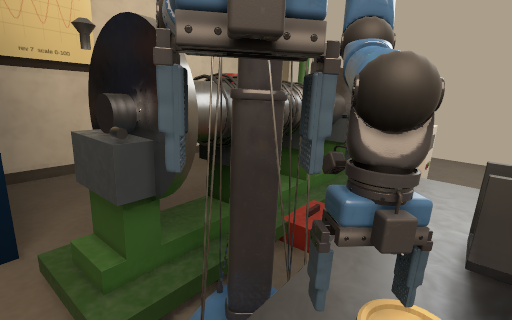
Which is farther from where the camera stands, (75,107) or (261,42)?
(75,107)

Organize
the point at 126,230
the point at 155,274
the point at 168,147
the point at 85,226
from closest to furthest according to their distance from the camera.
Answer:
the point at 168,147
the point at 126,230
the point at 155,274
the point at 85,226

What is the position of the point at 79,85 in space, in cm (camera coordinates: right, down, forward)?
(-210.5, -88.9, 326.7)

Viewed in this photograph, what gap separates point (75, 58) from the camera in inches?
123.12

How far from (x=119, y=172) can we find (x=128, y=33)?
24.00 inches

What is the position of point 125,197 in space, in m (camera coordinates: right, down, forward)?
(-0.550, 0.158, 1.154)

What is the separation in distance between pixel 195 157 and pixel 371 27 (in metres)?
4.190

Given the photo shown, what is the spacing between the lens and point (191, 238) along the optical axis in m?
1.551

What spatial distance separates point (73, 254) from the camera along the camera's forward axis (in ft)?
4.551

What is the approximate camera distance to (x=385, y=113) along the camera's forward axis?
0.240 m

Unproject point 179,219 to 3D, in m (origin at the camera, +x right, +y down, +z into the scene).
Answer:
(-0.468, 0.364, 1.677)

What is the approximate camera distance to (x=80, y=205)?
98.51 inches

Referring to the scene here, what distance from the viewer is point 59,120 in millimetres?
3175

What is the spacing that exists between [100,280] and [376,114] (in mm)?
1360

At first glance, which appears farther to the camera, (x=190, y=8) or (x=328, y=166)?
(x=328, y=166)

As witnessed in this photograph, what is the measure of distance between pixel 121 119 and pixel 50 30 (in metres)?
2.609

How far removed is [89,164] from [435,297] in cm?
134.2

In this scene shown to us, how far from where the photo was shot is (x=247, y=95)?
795 mm

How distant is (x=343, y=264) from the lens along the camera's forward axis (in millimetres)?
496

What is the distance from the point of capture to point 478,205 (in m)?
0.579

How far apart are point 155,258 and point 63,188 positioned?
2.150 m

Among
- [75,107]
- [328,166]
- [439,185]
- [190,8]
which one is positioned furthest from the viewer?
[75,107]

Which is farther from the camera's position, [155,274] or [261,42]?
[155,274]
